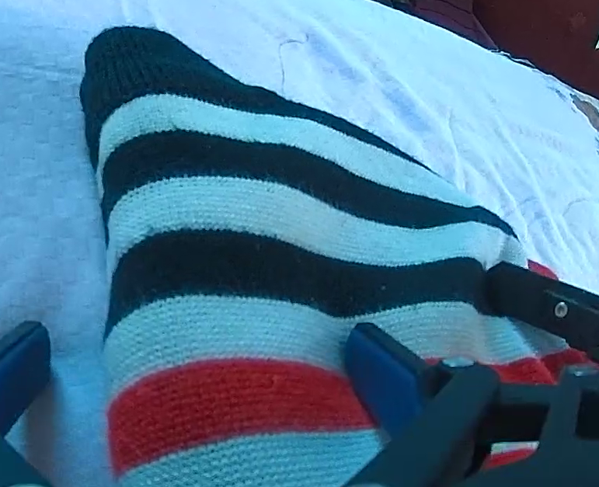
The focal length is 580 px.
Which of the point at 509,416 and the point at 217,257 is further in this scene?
the point at 217,257

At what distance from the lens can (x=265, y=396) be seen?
0.396ft

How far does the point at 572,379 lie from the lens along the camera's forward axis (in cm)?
9.6

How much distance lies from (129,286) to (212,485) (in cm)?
5.2

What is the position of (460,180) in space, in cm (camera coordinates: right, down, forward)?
(9.4, -3.5, 32.5)

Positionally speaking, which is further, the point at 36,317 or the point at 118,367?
the point at 36,317

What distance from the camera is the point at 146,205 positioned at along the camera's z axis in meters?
0.145

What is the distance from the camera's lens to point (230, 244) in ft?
0.466

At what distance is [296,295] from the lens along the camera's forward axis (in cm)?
14.2

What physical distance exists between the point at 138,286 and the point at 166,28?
17.7cm

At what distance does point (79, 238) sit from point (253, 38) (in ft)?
0.556

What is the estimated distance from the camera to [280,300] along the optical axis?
139mm

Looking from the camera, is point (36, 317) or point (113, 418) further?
point (36, 317)

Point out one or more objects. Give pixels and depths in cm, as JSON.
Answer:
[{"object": "striped garment", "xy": [259, 245], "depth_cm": 14.5}]

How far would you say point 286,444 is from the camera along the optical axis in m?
0.116

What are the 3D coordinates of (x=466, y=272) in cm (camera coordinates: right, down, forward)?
(5.6, 1.0, 18.8)

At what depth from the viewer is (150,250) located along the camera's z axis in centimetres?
13.8

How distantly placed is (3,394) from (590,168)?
1.630ft
